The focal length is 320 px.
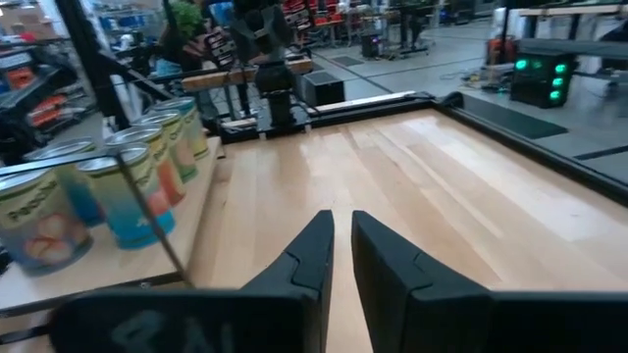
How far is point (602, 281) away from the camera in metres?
0.280

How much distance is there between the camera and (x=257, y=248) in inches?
15.10

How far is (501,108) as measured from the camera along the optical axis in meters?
3.322

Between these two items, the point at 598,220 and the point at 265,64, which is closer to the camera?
the point at 598,220

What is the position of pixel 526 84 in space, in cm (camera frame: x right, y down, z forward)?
(222.5, -96.0, 330.4)

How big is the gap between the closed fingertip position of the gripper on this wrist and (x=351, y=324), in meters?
0.198

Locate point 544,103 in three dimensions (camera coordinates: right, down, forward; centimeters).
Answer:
(231.8, -73.5, 317.5)

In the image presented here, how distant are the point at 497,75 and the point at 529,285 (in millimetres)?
4241

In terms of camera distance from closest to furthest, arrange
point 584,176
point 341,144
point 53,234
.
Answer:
1. point 53,234
2. point 584,176
3. point 341,144

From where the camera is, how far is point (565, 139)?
248.4cm

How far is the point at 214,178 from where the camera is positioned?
1.897ft

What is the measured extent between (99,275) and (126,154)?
4.86 inches

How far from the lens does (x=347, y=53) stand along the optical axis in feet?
17.427

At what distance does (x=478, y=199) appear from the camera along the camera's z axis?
1.371ft

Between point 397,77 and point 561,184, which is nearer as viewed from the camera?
point 561,184

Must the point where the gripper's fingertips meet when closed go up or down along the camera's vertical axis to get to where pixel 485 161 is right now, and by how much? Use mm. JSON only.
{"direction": "up", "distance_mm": 43}

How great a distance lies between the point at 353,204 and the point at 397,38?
5.391 metres

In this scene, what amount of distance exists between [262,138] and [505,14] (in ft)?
13.150

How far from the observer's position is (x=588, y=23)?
9.893ft

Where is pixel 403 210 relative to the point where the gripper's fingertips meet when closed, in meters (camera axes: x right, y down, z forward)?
(0.107, 0.026, 0.309)

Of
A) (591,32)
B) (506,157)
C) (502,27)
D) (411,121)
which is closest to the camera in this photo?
(506,157)

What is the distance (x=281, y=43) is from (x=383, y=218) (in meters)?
0.313

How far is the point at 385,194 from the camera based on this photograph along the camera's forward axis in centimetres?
45.7

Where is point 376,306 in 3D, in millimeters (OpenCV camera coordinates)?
(15, 32, 79)

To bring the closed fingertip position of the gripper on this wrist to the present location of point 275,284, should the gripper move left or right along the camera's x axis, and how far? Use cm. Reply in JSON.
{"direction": "left", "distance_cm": 1.8}

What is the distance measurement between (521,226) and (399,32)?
543.6 centimetres
